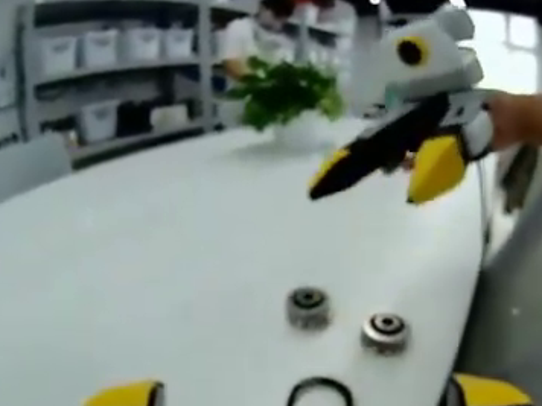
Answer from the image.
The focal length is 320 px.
closest to lens, the spot at x=309, y=219 or the spot at x=297, y=26: spot at x=309, y=219
depth of the spot at x=367, y=3 (mm): 4534
potted plant in frame: yes
